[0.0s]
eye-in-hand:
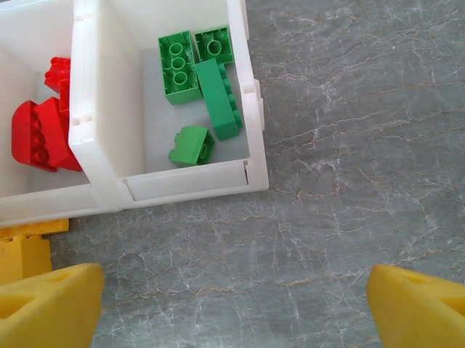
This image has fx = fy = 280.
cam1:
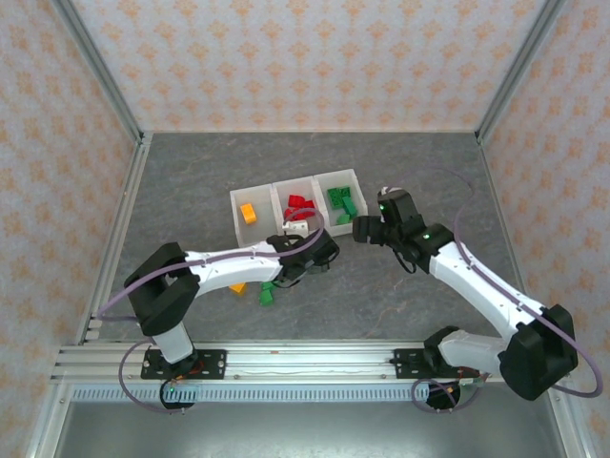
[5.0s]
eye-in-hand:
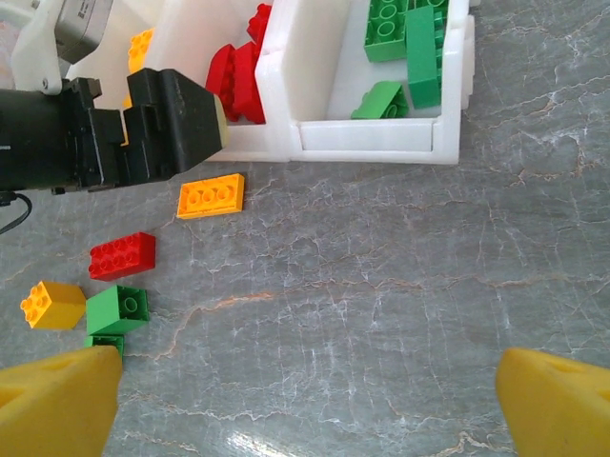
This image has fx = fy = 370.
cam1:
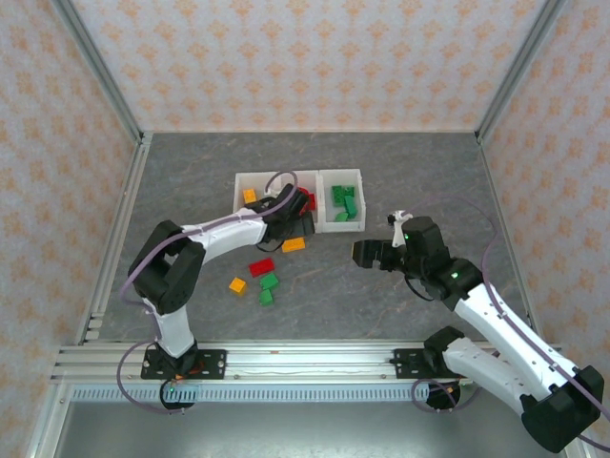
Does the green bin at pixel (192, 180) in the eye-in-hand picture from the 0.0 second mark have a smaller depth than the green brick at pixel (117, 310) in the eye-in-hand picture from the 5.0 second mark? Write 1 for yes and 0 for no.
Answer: 1
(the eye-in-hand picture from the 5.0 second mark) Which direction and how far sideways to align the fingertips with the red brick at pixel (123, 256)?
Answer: Left: 170 mm.
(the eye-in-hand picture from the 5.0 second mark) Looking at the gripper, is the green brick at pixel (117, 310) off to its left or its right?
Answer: Left.
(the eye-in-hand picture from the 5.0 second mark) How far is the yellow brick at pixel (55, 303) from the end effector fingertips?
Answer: 340 mm.
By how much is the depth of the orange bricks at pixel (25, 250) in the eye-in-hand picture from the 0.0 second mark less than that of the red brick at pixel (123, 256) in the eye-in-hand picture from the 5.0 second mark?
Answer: 105 mm.
